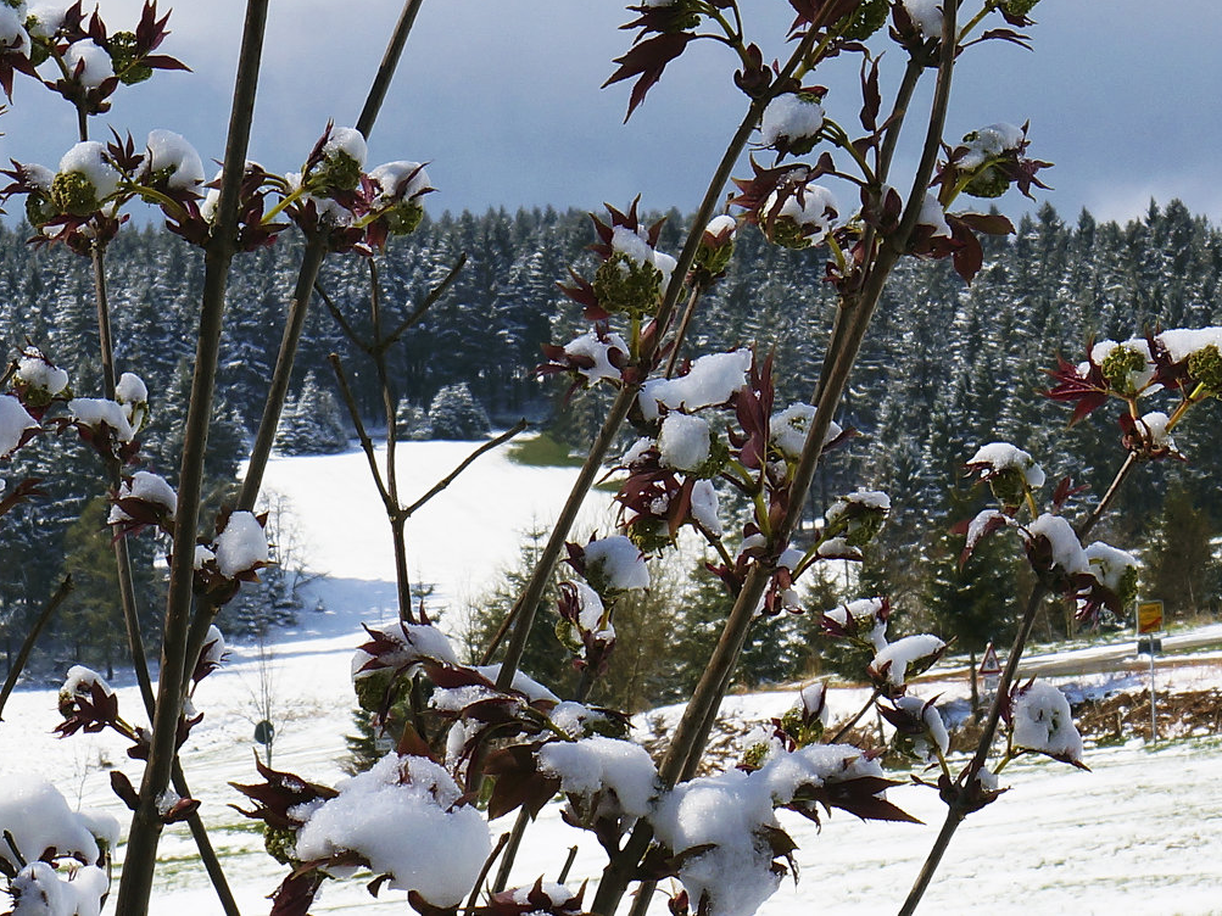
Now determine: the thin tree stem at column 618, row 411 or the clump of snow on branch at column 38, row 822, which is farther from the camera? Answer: clump of snow on branch
